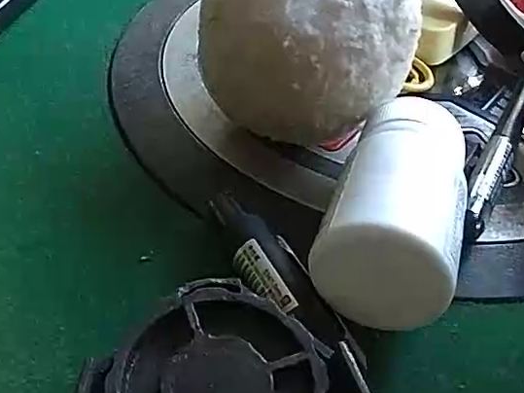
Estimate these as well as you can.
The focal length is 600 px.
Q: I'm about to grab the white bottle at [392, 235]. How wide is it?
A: approximately 3.1 centimetres
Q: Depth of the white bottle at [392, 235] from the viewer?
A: approximately 11.9 centimetres
